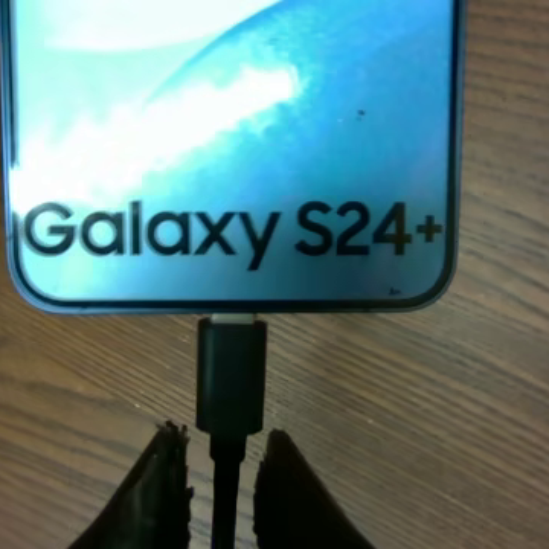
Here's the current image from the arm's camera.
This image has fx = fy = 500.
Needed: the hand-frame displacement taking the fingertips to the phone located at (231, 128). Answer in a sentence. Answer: For the jaws to reach the phone located at (231, 128), they need to travel 0.1 cm to the left, 5.9 cm up and 0.9 cm forward.
